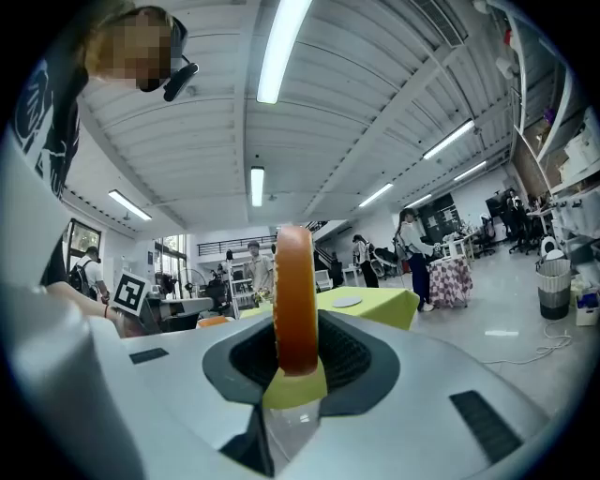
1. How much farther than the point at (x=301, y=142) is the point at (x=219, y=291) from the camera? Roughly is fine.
1.3 m
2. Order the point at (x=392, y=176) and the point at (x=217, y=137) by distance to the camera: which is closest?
the point at (x=217, y=137)
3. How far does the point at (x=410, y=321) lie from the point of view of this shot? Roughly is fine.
0.6 m
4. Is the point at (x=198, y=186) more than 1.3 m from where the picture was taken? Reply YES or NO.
YES
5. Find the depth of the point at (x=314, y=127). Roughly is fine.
1.8 m
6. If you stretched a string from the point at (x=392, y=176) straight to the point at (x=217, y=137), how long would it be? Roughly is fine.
4.1 m
